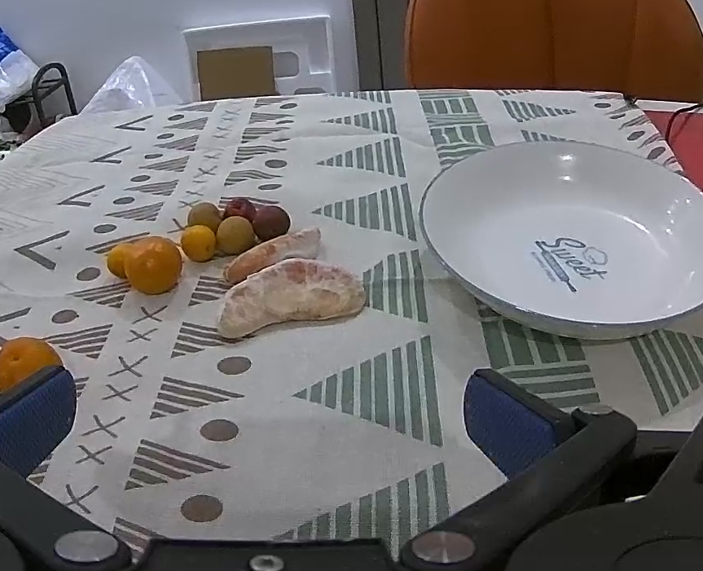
How much more distant from the viewpoint is pixel (x=110, y=311) than pixel (x=686, y=461)? I need it in centimeters. Format: JSON
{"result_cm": 30.2}
please estimate depth for pixel (x=686, y=90)
I need it in centimeters. Format: JSON
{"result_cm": 78.4}
Estimate depth: pixel (x=613, y=336). I need it in centimeters. Format: JSON
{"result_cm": 30.2}
What's the distance to pixel (x=120, y=73) from the camera position? I need it in centimeters. Format: JSON
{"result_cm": 169.2}
In terms of distance from the camera, by what margin does pixel (x=253, y=194) exceed pixel (x=696, y=322)? I need it in centimeters. Format: JSON
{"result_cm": 14.4}
Between pixel (x=613, y=336) and pixel (x=686, y=461), what's the distance? I need it in centimeters. Format: JSON
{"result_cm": 24.5}
